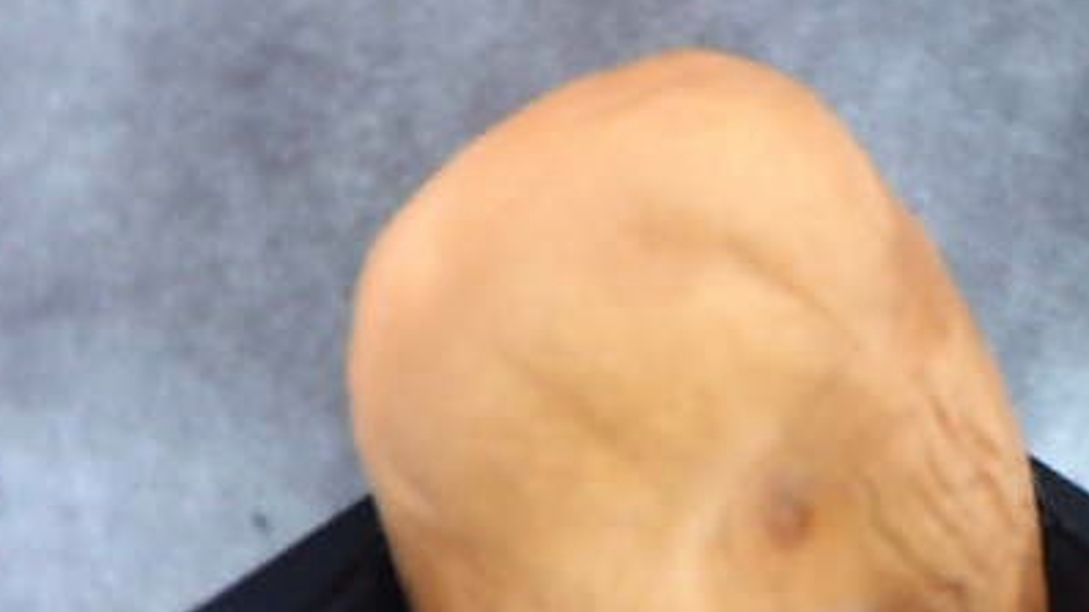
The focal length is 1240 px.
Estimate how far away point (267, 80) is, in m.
0.134
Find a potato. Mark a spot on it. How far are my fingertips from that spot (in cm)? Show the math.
Where the fingertips would meet: at (725, 495), depth ≈ 13.3 cm
Potato: at (706, 489), depth ≈ 9.0 cm
Forward = object depth - fingertip depth = 9.0 - 13.3 = -4.3 cm
Right of the fingertips ≈ -0.1 cm
Down from the fingertips ≈ -0.9 cm
Total distance = √(forward² + right² + down²) = √((-4.3)² + (-0.1)² + (-0.9)²) = 4.4 cm
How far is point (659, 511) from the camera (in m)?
0.090
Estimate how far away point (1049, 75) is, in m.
0.148
